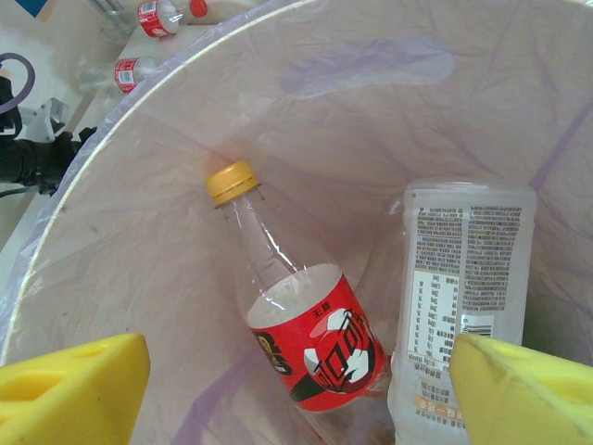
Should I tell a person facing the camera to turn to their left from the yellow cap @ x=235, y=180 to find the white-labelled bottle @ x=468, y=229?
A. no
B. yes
B.
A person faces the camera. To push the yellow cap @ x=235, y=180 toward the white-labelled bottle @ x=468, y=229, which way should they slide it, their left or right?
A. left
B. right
A.
